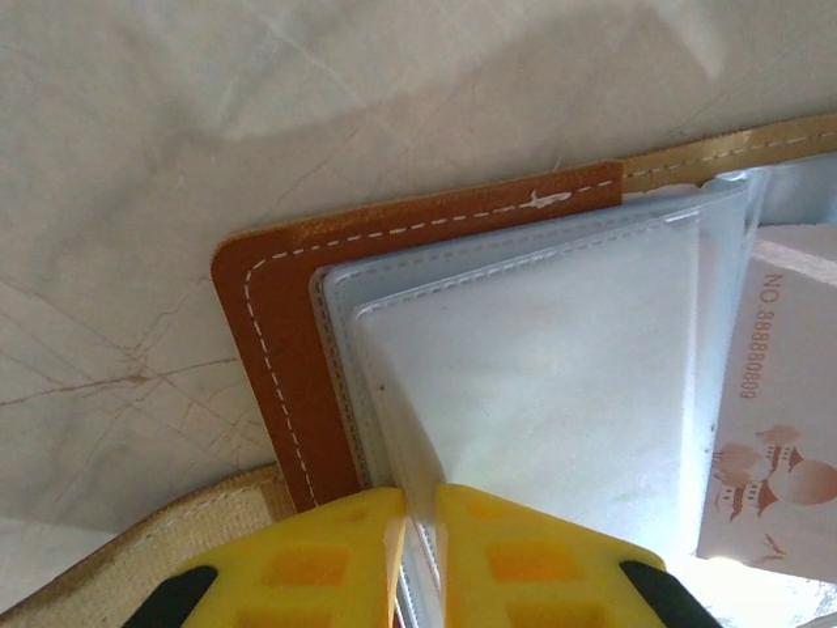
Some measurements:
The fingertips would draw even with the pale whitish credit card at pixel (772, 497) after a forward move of 0.01 metres.
